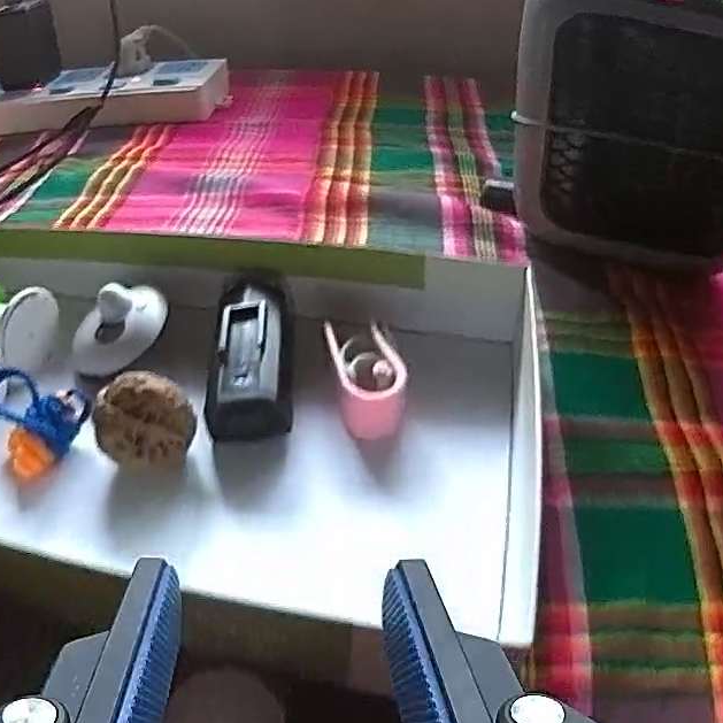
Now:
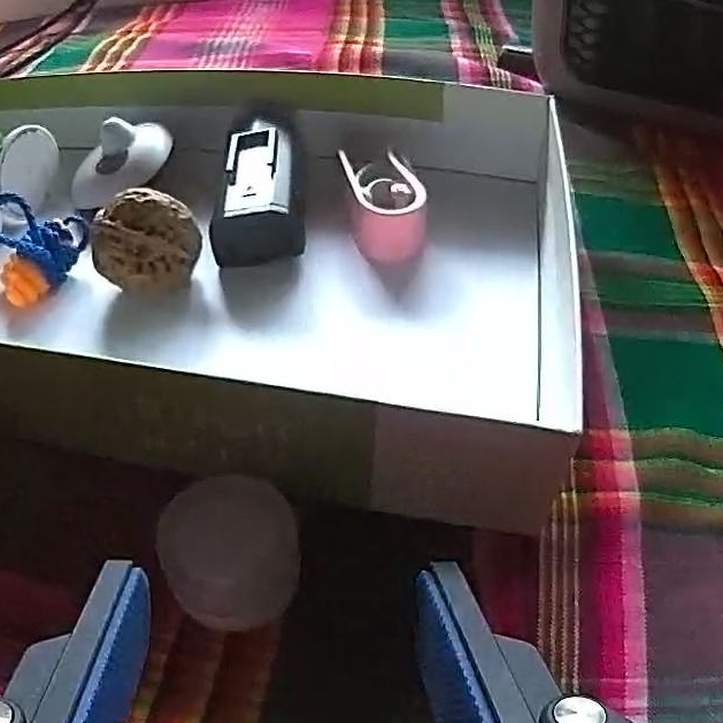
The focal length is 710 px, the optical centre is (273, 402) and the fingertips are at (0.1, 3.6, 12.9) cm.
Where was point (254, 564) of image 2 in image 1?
out of view
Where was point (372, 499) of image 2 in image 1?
[350, 685]
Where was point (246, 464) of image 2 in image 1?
[239, 655]
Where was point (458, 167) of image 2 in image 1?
[438, 330]
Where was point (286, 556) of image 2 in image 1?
out of view
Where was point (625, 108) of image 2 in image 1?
[602, 251]
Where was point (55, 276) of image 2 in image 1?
[59, 448]
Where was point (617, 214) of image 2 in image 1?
[589, 372]
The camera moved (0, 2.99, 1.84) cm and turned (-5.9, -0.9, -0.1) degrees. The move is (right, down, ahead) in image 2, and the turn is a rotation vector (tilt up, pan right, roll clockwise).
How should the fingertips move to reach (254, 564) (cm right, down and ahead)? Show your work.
Match in image 1: out of view, so can't triangulate
Depth by eye: about 12.8 cm
Right of the camera = (x - centre x) * depth / focal length = (254 - 273) * 12.8 / 710 = -0.3 cm
Down from the camera = (y - centre y) * depth / focal length = (564 - 402) * 12.8 / 710 = 2.9 cm
From the fingertips = (right, down, depth) - fingertips = (-0.3, 2.9, 12.8) - (0.1, 3.6, 12.9) = (-0.4, -0.7, -0.1) cm
Between the fingers? yes
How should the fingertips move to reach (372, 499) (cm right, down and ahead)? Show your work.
Match in image 1: (350, 685)
Lens distortion: too large to triangulate
Depth by eye: about 14.7 cm
Right of the camera = (x - centre x) * depth / focal length = (372 - 273) * 14.7 / 710 = 2.0 cm
Down from the camera = (y - centre y) * depth / focal length = (499 - 402) * 14.7 / 710 = 2.0 cm
From the fingertips = (right, down, depth) - fingertips = (2.0, 2.0, 14.7) - (0.1, 3.6, 12.9) = (1.9, -1.6, 1.8) cm
Between the fingers? no
